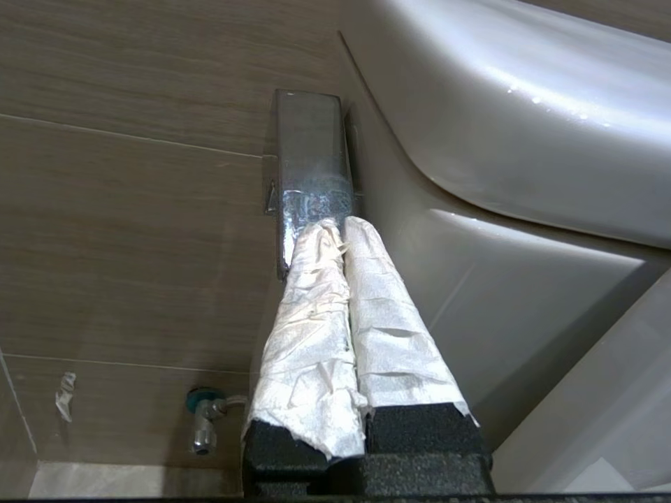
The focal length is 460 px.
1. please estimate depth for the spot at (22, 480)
60.0 cm
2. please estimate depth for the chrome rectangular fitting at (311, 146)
16.6 cm
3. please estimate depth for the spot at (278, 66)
35.2 cm
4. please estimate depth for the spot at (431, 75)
12.0 cm
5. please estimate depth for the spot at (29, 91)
34.0 cm
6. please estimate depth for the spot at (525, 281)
13.2 cm
